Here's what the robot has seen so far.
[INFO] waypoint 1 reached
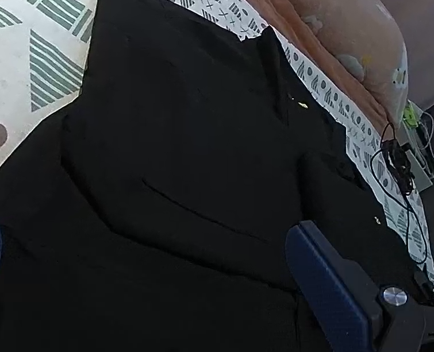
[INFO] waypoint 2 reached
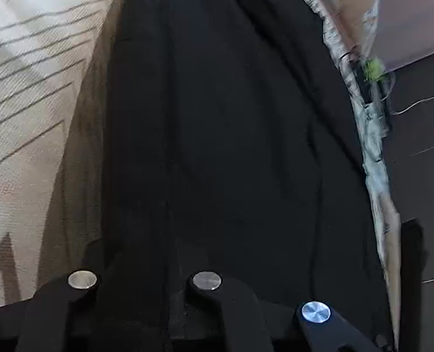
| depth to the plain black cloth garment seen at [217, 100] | 23 cm |
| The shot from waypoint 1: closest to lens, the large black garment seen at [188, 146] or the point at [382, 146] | the large black garment seen at [188, 146] |
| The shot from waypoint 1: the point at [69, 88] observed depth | 24 cm |
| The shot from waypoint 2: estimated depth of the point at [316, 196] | 36 cm |
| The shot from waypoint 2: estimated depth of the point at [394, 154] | 180 cm |
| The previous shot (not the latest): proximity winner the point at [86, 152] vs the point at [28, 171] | the point at [28, 171] |
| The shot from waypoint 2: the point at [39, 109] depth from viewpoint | 12 cm |
